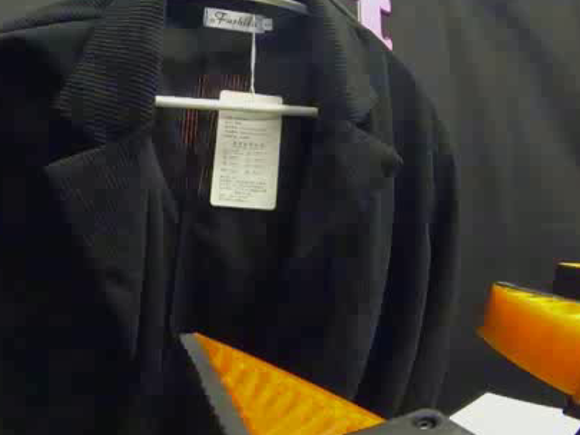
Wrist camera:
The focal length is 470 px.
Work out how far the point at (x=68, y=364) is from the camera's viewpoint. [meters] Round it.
About 0.29m.

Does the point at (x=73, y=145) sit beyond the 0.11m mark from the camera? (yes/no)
Yes

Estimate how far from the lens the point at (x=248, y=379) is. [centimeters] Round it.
Roughly 13cm.

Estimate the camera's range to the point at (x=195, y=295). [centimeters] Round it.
The point at (x=195, y=295) sits about 32cm away.

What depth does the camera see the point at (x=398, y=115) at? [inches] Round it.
Estimated at 15in.

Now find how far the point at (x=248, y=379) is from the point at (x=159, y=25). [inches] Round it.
It's about 9in.

